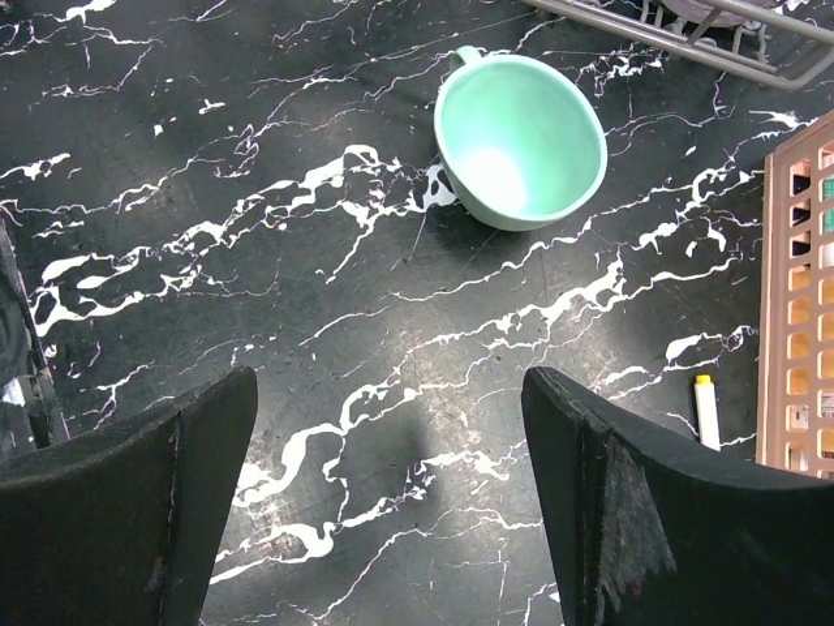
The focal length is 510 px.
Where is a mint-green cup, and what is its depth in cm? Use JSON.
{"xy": [519, 133], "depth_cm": 30.1}
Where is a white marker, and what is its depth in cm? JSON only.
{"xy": [705, 390], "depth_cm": 29.6}
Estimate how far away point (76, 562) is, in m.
0.07
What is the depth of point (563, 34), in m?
0.35
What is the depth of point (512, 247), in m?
0.31
